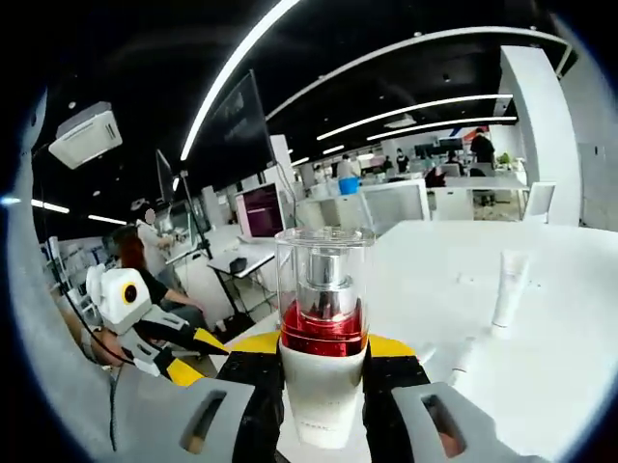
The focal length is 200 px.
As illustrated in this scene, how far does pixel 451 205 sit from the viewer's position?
1921 mm

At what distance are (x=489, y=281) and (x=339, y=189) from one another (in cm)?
290.6

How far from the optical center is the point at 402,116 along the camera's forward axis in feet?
14.238

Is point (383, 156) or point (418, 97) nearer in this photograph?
point (418, 97)

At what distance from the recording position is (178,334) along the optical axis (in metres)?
0.188

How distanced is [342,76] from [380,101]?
1.435 metres

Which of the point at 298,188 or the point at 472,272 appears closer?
the point at 472,272

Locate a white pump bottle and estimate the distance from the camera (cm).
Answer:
[323,386], 7.7 cm

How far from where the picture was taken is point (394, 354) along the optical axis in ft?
0.262

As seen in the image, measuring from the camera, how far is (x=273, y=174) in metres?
4.470

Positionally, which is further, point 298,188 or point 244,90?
point 298,188

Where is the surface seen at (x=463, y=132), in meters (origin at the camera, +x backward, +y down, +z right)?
(-3.716, -2.798, 3.625)

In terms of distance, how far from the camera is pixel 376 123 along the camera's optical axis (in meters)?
4.707

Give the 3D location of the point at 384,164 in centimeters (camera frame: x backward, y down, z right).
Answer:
(-500.5, -207.5, 168.2)

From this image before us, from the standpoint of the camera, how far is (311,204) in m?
3.847

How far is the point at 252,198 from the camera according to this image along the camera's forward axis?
2.697ft

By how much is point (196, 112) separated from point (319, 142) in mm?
3773

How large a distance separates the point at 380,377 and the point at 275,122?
15.508ft
